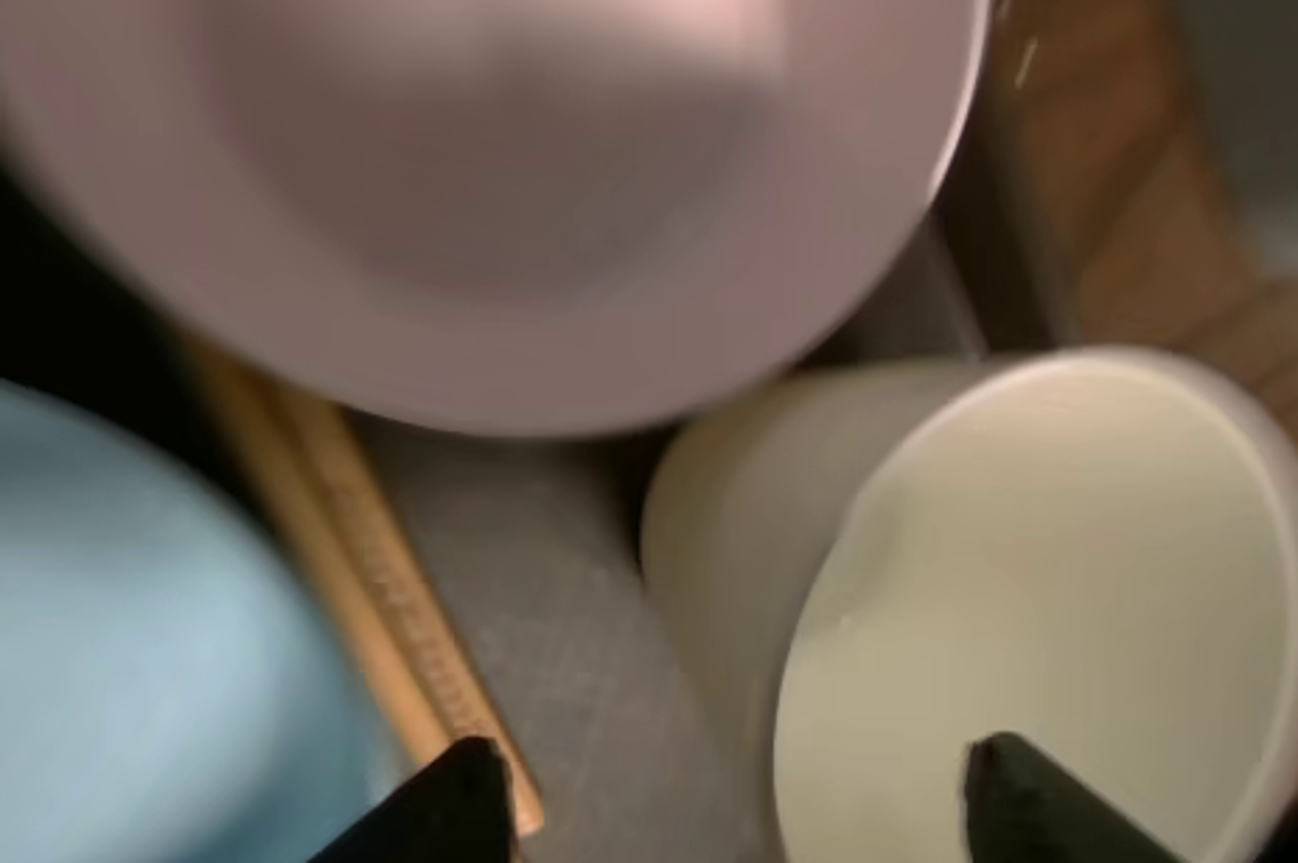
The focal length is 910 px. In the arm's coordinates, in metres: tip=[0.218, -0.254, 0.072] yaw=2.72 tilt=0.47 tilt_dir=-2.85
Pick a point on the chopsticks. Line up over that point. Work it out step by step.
Chopsticks: at (363, 601)
Going straight down, the gripper lands at: (721, 783)
Offset right in the picture ≈ -0.036 m
Offset up in the picture ≈ 0.000 m
Picture right, in the arm's axes = (cos(yaw), sin(yaw)) = (cos(2.72), sin(2.72)) = (-0.912, 0.409)
Picture up, in the arm's axes = (-sin(yaw), cos(yaw)) = (-0.409, -0.912)
Move = offset right × picture right + offset up × picture up = -0.036 × (-0.912, 0.409) + 0.000 × (-0.409, -0.912) = (0.033, -0.015) m
Goal = tip + move = (0.218, -0.254) + (0.033, -0.015) = (0.251, -0.269) m
Distance to move = √(0.033² + (-0.015)²) = 0.036 m
Already lined up (within 0.02 m)? 0.036 ≥ 0.02, so no
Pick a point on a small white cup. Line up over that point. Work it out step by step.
Small white cup: at (1033, 629)
Going straight down, the gripper lands at: (721, 783)
Offset right in the picture ≈ 0.065 m
Offset up in the picture ≈ 0.000 m
Picture right, in the arm's axes = (cos(yaw), sin(yaw)) = (cos(2.72), sin(2.72)) = (-0.912, 0.409)
Picture up, in the arm's axes = (-sin(yaw), cos(yaw)) = (-0.409, -0.912)
Move = offset right × picture right + offset up × picture up = 0.065 × (-0.912, 0.409) + 0.000 × (-0.409, -0.912) = (-0.059, 0.027) m
Goal = tip + move = (0.218, -0.254) + (-0.059, 0.027) = (0.159, -0.227) m
Distance to move = √((-0.059)² + 0.027²) = 0.065 m
Already lined up (within 0.02 m)? 0.065 ≥ 0.02, so no
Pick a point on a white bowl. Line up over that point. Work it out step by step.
White bowl: at (475, 152)
Going straight down, the gripper lands at: (721, 783)
Offset right in the picture ≈ -0.016 m
Offset up in the picture ≈ 0.074 m
Picture right, in the arm's axes = (cos(yaw), sin(yaw)) = (cos(2.72), sin(2.72)) = (-0.912, 0.409)
Picture up, in the arm's axes = (-sin(yaw), cos(yaw)) = (-0.409, -0.912)
Move = offset right × picture right + offset up × picture up = -0.016 × (-0.912, 0.409) + 0.074 × (-0.409, -0.912) = (-0.016, -0.074) m
Goal = tip + move = (0.218, -0.254) + (-0.016, -0.074) = (0.202, -0.328) m
Distance to move = √((-0.016)² + (-0.074)²) = 0.076 m
Already lined up (within 0.02 m)? 0.076 ≥ 0.02, so no
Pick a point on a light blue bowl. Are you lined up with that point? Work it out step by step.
Light blue bowl: at (23, 659)
Going straight down, the gripper lands at: (721, 783)
Offset right in the picture ≈ -0.084 m
Offset up in the picture ≈ -0.005 m, ignoring height (the point only appears above the landing spot because of the viewpoint)
Picture right, in the arm's axes = (cos(yaw), sin(yaw)) = (cos(2.72), sin(2.72)) = (-0.912, 0.409)
Picture up, in the arm's axes = (-sin(yaw), cos(yaw)) = (-0.409, -0.912)
Move = offset right × picture right + offset up × picture up = -0.084 × (-0.912, 0.409) + (-0.005) × (-0.409, -0.912) = (0.079, -0.030) m
Goal = tip + move = (0.218, -0.254) + (0.079, -0.030) = (0.297, -0.284) m
Distance to move = √(0.079² + (-0.030)²) = 0.085 m
Lined up (within 0.02 m)? 0.085 ≥ 0.02, so no
